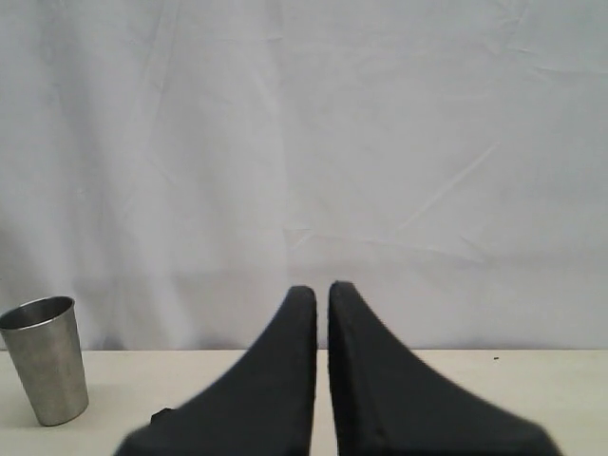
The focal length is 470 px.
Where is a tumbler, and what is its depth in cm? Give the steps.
Location: (42, 358)
Edge pixels: (35, 301), (53, 425)
Size in the image = √((53 − 35)² + (425 − 301)²) = 125 px
Physical size ≈ 16.1 cm
Depth = focal length × physical size ÷ size in the image = 470 × 16.1 ÷ 125 = 60.5 cm
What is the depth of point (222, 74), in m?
0.633
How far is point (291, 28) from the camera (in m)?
0.605
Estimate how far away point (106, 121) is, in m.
0.672
